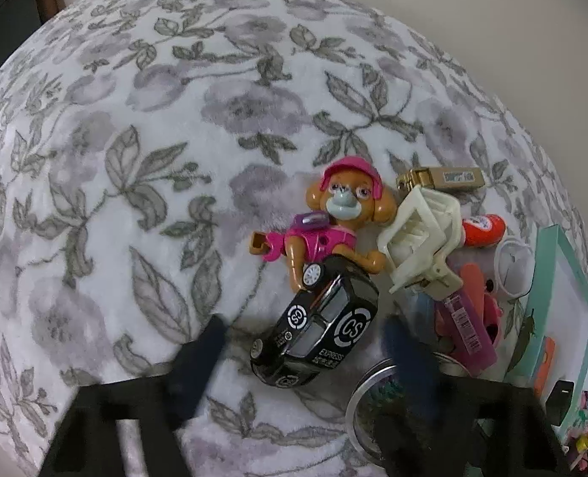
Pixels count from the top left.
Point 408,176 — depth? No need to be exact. Roughly 0.15 metres
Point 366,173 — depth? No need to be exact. Roughly 0.13 metres
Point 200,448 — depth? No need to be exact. Roughly 0.10 metres
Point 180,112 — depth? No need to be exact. Roughly 0.15 metres
